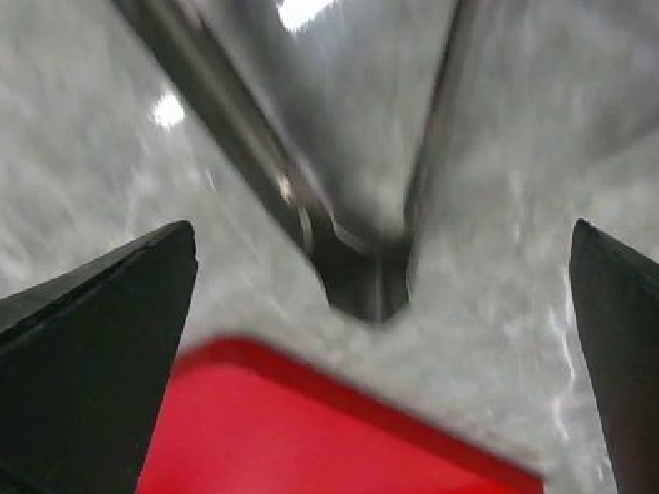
Left of the end effector or right of it, where's the red lid at [273, 461]? -> left
